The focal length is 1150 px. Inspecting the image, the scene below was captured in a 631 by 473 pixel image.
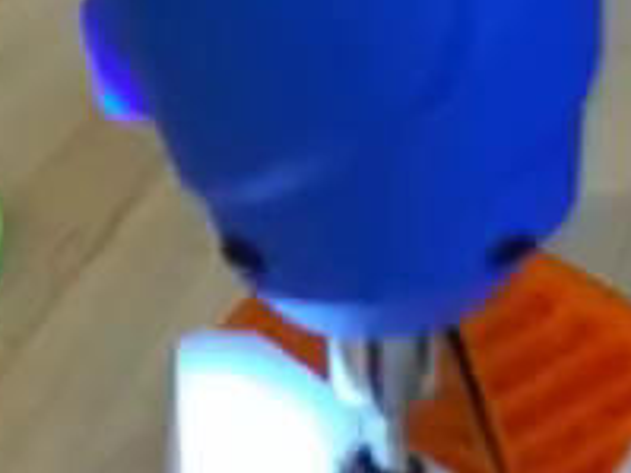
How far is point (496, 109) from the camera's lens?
0.092 m

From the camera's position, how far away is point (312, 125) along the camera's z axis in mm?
90

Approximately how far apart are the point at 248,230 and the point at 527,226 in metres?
0.024

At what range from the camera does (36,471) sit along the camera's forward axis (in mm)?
349

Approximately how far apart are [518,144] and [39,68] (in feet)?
1.501

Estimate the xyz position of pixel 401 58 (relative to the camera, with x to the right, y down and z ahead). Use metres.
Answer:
(0.006, -0.013, 0.086)

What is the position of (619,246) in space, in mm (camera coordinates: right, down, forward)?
(116, 3, 477)

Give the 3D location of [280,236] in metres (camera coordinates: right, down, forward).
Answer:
(-0.003, 0.000, 0.099)

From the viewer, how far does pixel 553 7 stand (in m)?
0.091

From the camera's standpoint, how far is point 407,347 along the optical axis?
119mm

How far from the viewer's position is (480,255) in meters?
0.102

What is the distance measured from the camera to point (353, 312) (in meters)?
0.107

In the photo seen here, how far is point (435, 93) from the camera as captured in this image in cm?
8.9

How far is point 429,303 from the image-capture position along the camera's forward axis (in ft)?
0.340
